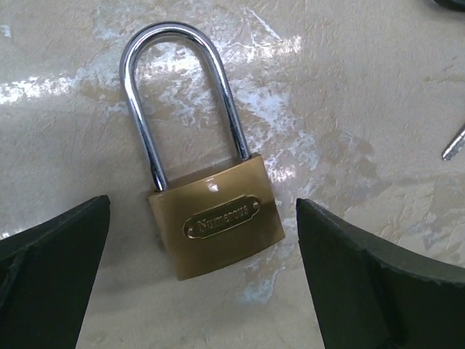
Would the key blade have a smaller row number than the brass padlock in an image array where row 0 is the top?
yes
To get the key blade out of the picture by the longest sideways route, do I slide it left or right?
left
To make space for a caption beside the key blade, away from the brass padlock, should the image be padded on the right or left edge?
right
